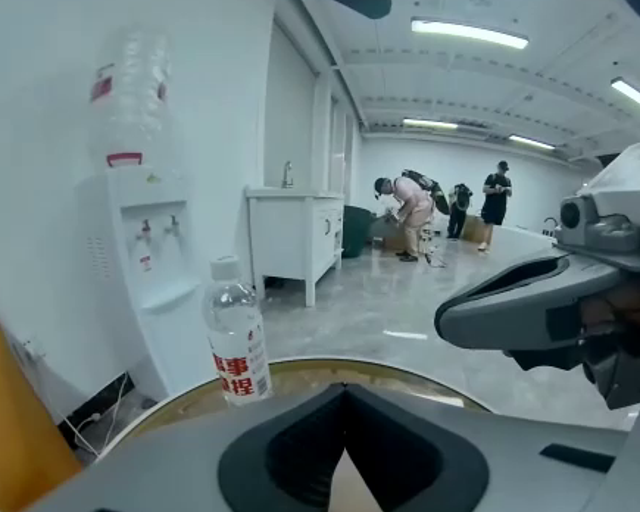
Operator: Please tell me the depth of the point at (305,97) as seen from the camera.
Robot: 266.3 cm
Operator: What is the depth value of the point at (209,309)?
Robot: 22.1 cm
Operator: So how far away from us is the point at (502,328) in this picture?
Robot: 9.5 cm
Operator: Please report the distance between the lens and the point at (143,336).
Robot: 59.0 cm
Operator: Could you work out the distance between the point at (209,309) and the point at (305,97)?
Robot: 326.5 cm
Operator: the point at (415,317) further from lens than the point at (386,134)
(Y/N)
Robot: N
